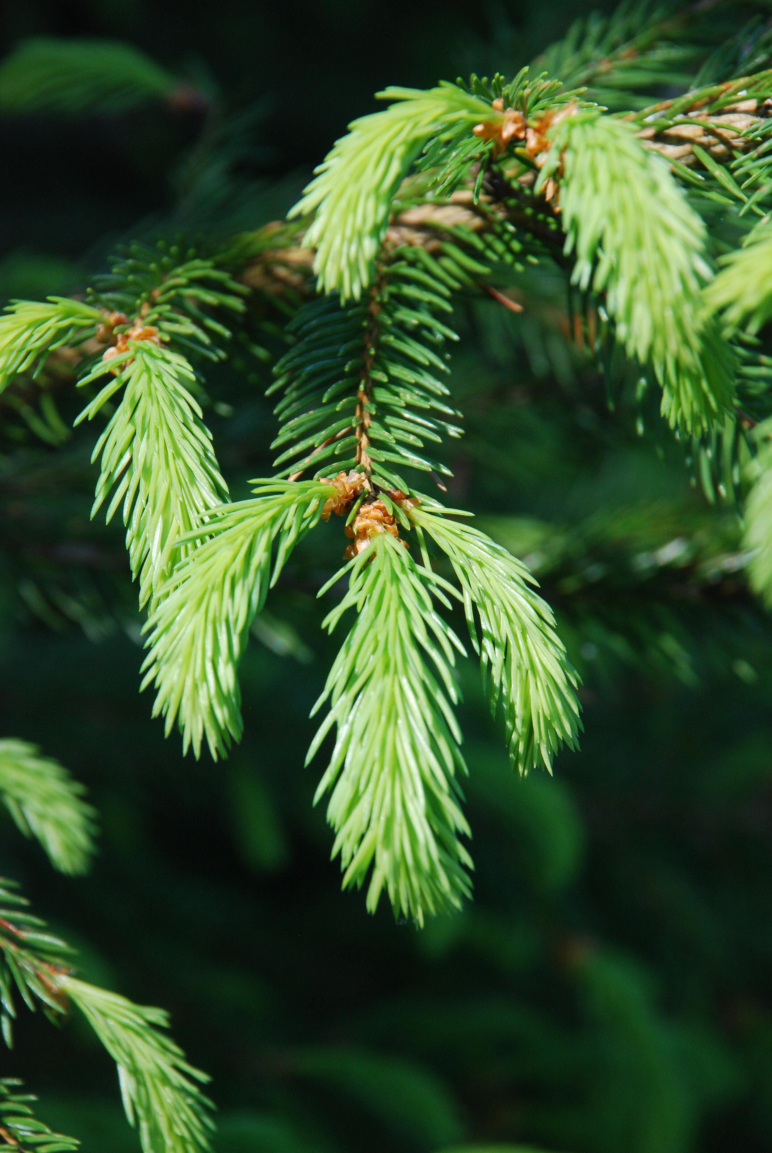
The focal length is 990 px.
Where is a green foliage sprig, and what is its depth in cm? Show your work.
Pixel: (394, 737)
Endpoints: (384, 533), (411, 917)
Apparent span = √((411 - 384)² + (917 - 533)²) = 385 px
Physical span ≈ 6.2 cm
Depth = focal length · physical span / apparent span = 990 · 6.2 / 385 = 15.9 cm
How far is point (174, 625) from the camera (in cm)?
16.4
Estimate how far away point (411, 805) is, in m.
0.154
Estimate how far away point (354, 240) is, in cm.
16.4
